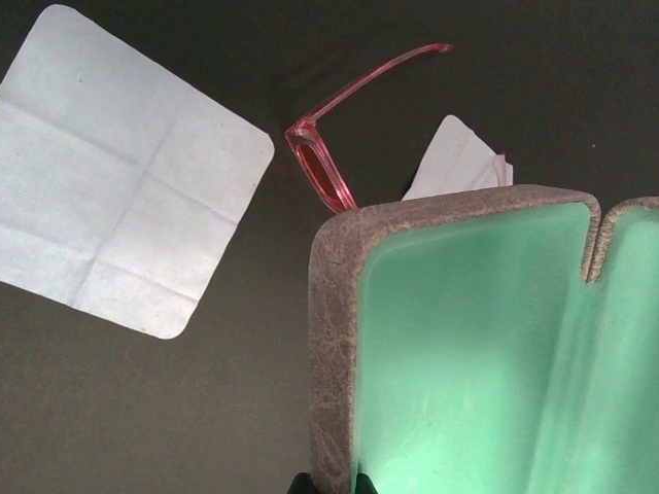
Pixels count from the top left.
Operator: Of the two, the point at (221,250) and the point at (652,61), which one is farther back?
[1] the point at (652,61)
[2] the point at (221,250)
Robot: 1
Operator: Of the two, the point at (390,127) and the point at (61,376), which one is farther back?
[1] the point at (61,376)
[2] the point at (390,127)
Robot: 2
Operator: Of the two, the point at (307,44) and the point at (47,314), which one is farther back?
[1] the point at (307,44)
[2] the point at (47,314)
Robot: 1
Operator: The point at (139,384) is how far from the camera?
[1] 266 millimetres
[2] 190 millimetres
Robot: 1
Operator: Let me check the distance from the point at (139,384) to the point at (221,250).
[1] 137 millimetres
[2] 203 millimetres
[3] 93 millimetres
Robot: 3
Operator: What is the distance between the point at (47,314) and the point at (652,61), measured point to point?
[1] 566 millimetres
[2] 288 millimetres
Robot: 1
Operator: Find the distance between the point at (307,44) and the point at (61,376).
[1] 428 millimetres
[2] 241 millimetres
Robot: 2
